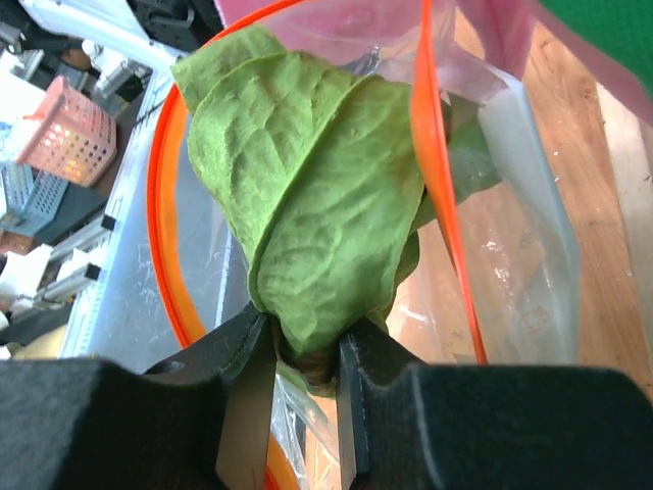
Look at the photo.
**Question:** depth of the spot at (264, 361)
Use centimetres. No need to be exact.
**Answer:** 10 cm

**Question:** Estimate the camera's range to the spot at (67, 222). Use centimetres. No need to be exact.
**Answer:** 111 cm

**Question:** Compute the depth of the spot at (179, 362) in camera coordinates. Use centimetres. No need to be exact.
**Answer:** 8 cm

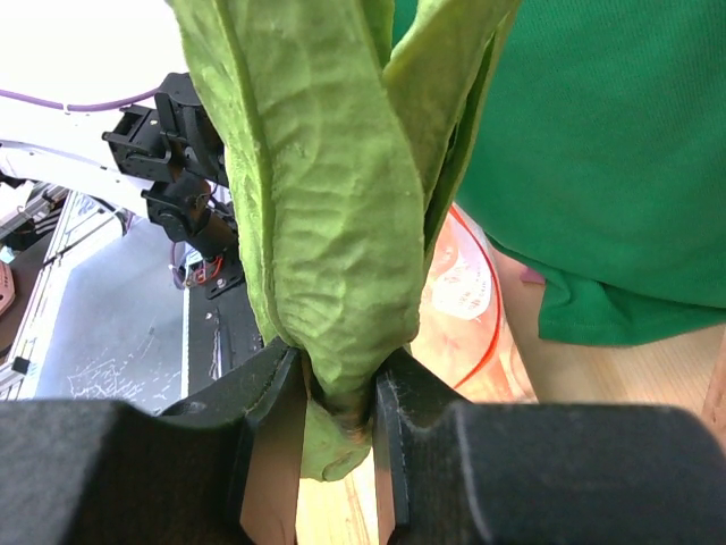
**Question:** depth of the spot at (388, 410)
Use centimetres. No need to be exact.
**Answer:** 8 cm

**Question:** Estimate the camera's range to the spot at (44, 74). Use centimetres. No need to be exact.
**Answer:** 74 cm

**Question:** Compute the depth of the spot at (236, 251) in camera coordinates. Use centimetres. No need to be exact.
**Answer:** 68 cm

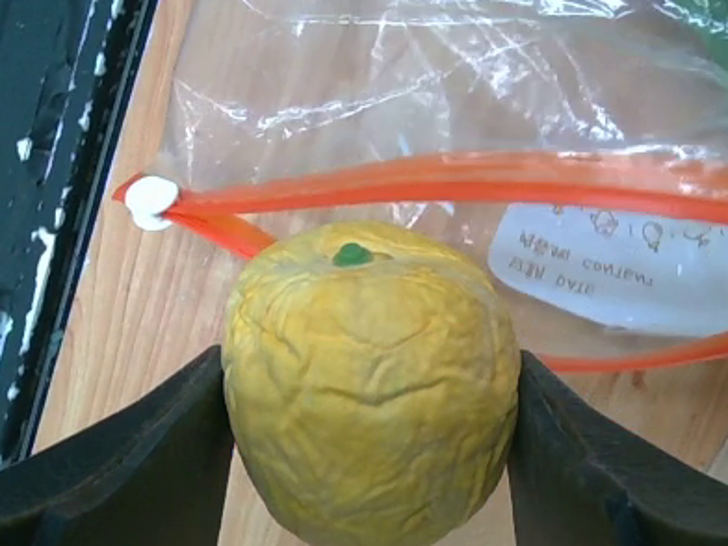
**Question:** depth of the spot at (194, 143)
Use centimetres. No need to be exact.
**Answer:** 27 cm

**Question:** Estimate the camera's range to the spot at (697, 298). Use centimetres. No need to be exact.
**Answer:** 22 cm

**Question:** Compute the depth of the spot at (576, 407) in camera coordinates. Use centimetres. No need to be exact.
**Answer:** 11 cm

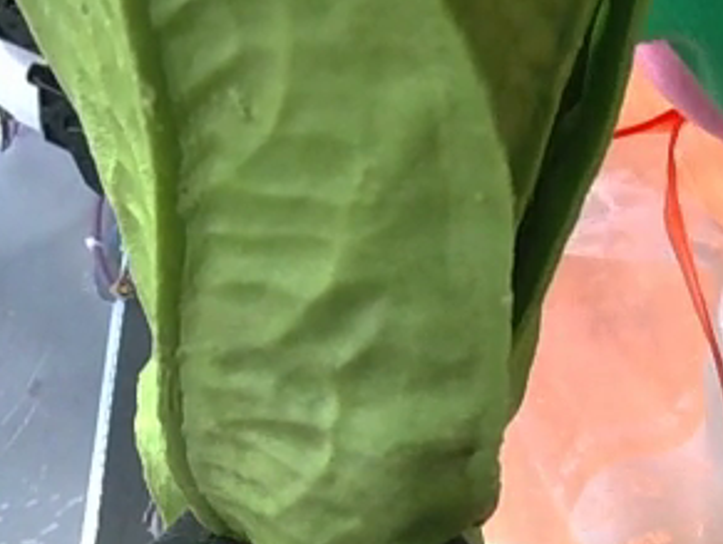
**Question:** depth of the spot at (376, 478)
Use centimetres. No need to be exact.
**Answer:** 9 cm

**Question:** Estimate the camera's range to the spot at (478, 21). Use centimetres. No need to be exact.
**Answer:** 9 cm

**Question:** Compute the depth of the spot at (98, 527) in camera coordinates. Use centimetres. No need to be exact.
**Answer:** 54 cm

